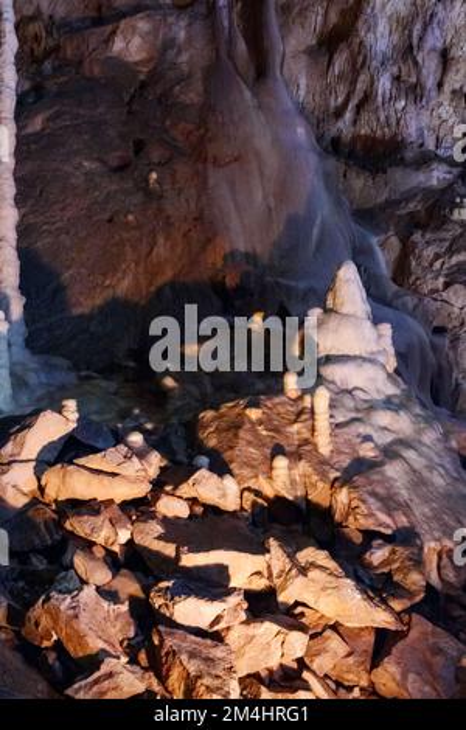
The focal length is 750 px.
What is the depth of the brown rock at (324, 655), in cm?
425.8
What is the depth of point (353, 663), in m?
4.227
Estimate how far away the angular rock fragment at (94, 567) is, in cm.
446.9
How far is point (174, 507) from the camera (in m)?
5.055
